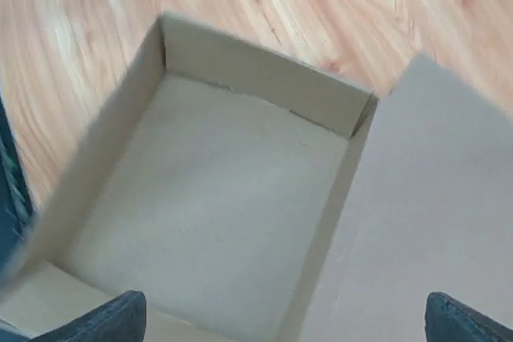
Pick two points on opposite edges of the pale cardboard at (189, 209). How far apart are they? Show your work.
True span: about 18.8 cm
Opposite edges: (72, 161), (304, 257)
Apparent span = sqrt((304 - 72)^2 + (257 - 161)^2) = 251 px
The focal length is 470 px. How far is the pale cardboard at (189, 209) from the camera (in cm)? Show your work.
Depth = focal length * true span / apparent span = 470 * 18.8 / 251 = 35.2 cm
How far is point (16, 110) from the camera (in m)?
0.398
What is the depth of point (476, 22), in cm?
48.3
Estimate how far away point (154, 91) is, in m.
0.412
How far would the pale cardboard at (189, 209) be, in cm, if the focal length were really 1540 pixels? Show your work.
Depth = focal length * true span / apparent span = 1540 * 18.8 / 251 = 115.3 cm
